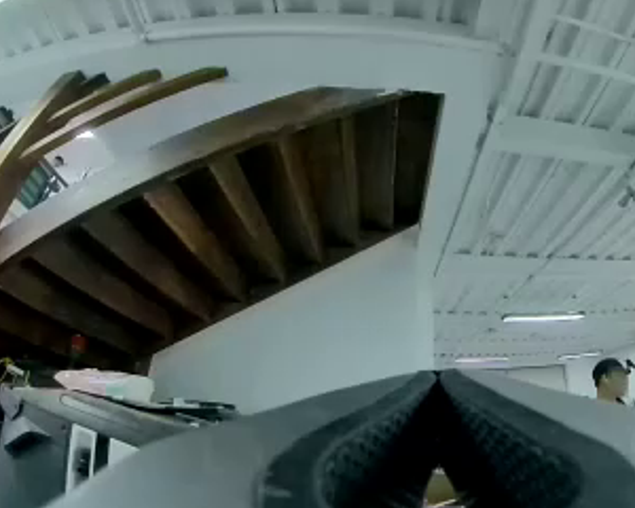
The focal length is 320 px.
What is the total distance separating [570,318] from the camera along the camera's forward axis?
3.410m

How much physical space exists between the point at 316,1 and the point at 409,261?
1773 mm

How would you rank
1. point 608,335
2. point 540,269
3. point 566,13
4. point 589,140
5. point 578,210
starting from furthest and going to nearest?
point 608,335 → point 540,269 → point 578,210 → point 589,140 → point 566,13

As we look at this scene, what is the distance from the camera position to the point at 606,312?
12.346 feet

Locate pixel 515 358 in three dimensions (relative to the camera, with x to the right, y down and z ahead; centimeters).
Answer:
(385.2, 228.8, 554.9)

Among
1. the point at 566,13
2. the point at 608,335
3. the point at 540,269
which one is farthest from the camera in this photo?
the point at 608,335

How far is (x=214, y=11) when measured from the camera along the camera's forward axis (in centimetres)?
131.1

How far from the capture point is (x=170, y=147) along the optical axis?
1248 millimetres

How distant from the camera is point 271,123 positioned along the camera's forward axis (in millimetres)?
1225

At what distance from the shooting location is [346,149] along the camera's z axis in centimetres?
147.5

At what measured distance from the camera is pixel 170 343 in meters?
2.238

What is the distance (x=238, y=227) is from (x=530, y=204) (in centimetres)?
205.5

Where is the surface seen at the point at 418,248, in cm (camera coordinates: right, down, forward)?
(75.7, -3.3, 236.7)

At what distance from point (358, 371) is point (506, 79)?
1867mm

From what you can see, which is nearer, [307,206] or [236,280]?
[307,206]

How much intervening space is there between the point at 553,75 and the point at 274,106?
137.0 cm

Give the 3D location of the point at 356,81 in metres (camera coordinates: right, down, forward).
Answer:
(0.132, -0.728, 1.242)

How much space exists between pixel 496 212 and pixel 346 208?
129.1 cm

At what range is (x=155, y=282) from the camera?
1.694m

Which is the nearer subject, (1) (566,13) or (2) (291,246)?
(1) (566,13)

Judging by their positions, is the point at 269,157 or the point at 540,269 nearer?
the point at 269,157

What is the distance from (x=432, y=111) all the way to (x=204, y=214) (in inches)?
49.38

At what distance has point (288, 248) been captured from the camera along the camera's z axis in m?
2.134
